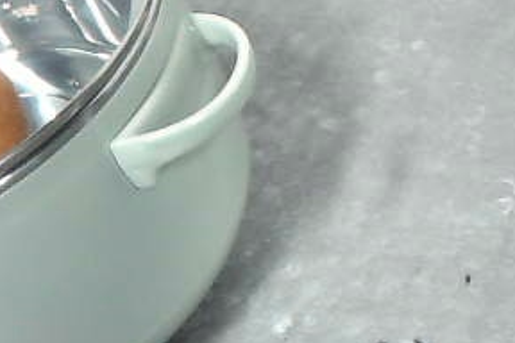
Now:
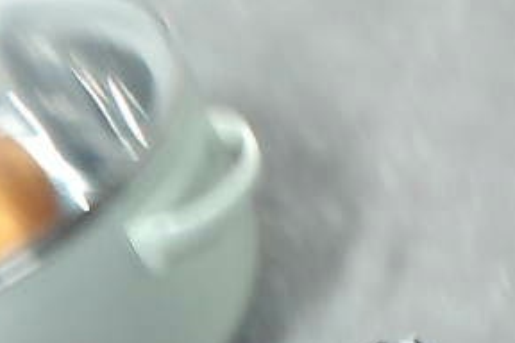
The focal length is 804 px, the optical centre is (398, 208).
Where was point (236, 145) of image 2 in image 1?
[222, 47]
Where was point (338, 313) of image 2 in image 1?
[338, 226]
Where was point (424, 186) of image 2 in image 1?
[423, 89]
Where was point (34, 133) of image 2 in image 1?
out of view
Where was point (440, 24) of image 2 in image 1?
out of view
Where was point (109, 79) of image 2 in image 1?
out of view
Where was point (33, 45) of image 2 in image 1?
out of view
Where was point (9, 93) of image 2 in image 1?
out of view
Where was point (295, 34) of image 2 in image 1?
out of view
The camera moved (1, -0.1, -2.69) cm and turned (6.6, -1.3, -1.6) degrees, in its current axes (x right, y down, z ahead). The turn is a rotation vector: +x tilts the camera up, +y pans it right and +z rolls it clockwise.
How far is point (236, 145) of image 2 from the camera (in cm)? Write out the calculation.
Match in image 1: (222, 47)
Lens distortion: small
Corrected for the turn = (222, 47) rotated by (-6.6, 1.3, 1.6) degrees = (247, 138)
Disparity in x = 247 - 236 = 11 px
Pixels from centre = 247 - 398 = -151 px
Depth = (focal length × move right - pixels from centre × move ahead) / disparity = (804 × 1 - (-151) × (-2.69)) / 11 = (804 - 406.19) / 11 = 397.81 / 11 = 36.2 cm
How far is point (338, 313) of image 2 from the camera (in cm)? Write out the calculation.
Match in image 1: (338, 226)
Lens distortion: small
Corrected for the turn = (338, 226) rotated by (-6.6, 1.3, 1.6) degrees = (354, 318)
Disparity in x = 354 - 338 = 16 px
Pixels from centre = 354 - 398 = -44 px
Depth = (focal length × move right - pixels from centre × move ahead) / disparity = (804 × 1 - (-44) × (-2.69)) / 16 = (804 - 118.36) / 16 = 685.64 / 16 = 42.9 cm
